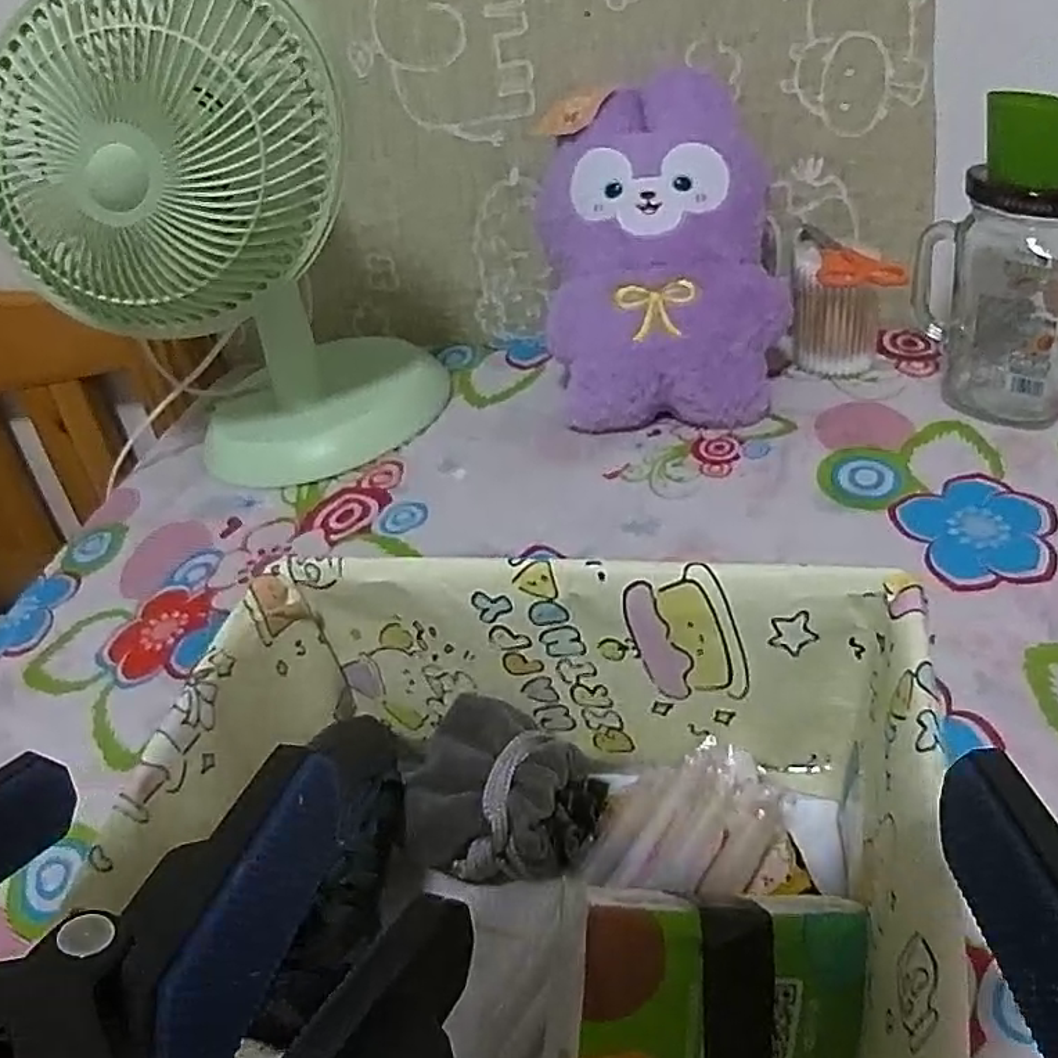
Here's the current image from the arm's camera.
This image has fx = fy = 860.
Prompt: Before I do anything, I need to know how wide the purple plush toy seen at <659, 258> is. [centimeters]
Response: 12.7 centimeters.

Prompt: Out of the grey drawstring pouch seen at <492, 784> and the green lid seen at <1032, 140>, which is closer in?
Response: The grey drawstring pouch.

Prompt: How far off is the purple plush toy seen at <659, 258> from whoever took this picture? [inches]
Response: 17.8 inches.

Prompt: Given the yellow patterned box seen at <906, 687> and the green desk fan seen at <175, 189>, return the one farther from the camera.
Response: The green desk fan.

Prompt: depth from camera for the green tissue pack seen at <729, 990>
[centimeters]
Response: 16.6 centimeters.

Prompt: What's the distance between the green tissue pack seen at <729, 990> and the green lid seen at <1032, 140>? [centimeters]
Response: 40.7 centimeters.

